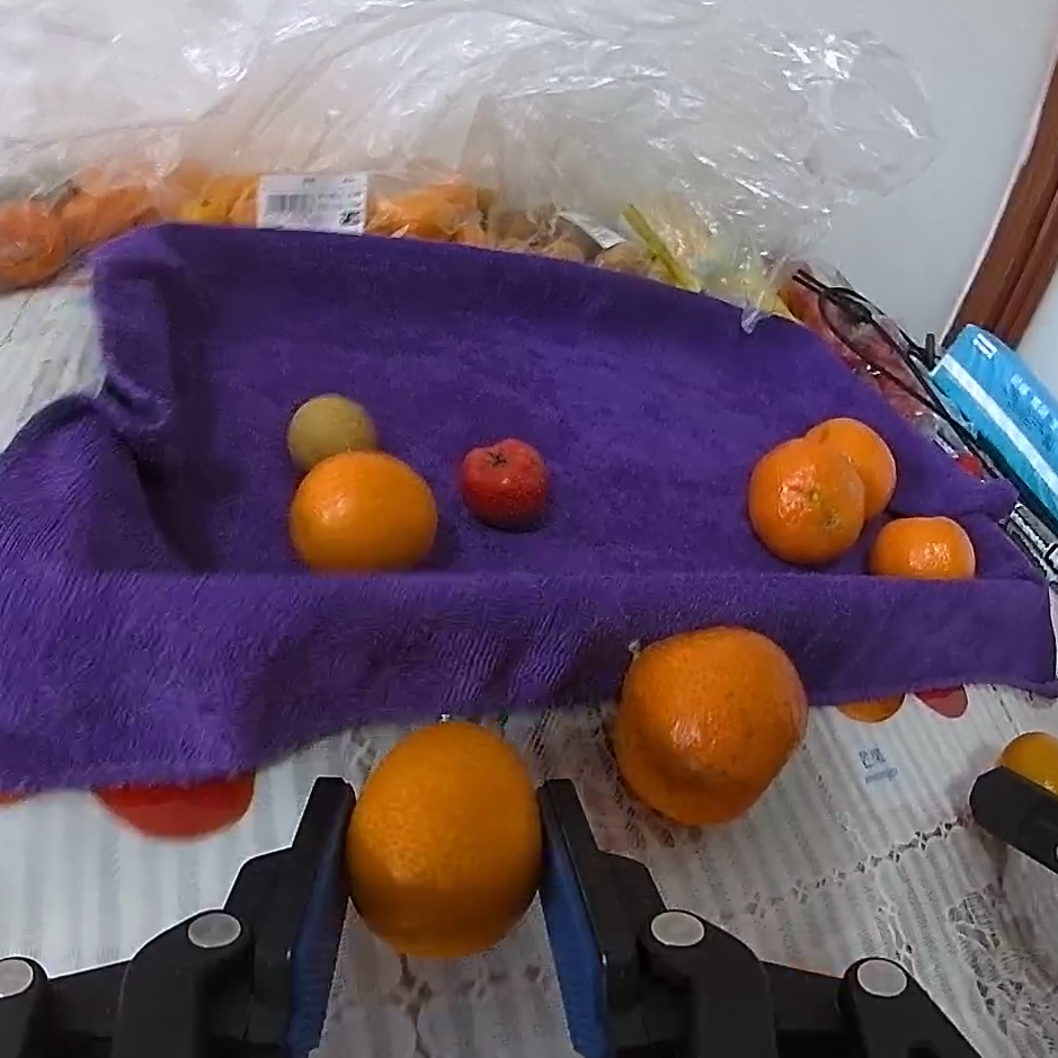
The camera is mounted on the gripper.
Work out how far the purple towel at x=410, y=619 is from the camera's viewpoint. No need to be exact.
13 centimeters
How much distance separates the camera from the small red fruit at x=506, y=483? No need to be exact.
18 centimeters
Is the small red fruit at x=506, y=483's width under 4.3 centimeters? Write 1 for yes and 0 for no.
1
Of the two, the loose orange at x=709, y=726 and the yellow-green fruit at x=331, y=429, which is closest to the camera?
The loose orange
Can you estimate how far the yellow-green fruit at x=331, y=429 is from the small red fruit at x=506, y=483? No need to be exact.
5 centimeters
